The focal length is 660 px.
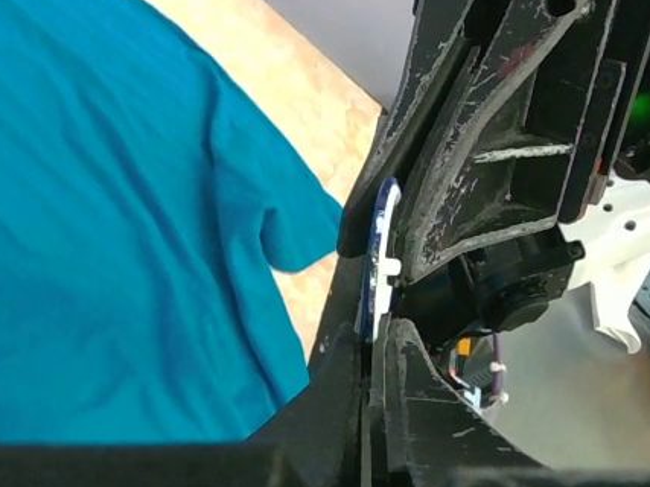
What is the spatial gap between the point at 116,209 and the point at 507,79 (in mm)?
312

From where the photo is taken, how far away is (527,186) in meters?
0.199

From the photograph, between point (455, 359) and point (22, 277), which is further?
point (455, 359)

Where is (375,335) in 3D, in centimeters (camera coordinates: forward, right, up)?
(12.9, 1.0, -1.8)

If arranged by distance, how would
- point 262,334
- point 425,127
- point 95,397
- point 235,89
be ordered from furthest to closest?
1. point 235,89
2. point 262,334
3. point 95,397
4. point 425,127

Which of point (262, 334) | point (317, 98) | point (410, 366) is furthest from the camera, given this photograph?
point (317, 98)

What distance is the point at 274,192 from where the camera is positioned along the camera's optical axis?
47.1cm

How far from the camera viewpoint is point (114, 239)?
40.4cm

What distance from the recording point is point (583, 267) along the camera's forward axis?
43.6 centimetres

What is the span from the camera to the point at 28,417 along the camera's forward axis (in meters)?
0.323

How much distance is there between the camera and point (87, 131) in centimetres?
43.1

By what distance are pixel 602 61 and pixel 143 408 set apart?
28.7 cm

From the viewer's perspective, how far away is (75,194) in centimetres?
40.4

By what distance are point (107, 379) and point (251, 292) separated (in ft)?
0.350

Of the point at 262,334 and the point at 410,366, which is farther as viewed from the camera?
the point at 262,334

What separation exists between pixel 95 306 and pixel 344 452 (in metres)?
0.325

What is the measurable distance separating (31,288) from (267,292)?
144 millimetres

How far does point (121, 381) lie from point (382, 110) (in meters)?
0.441

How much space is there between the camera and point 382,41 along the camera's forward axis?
72.0cm

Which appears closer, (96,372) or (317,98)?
(96,372)

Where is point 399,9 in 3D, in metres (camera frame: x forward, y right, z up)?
(0.691, 0.080, 0.246)

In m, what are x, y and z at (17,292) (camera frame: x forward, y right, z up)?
(0.352, -0.157, -0.026)

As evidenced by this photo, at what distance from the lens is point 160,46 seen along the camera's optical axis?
0.517 meters
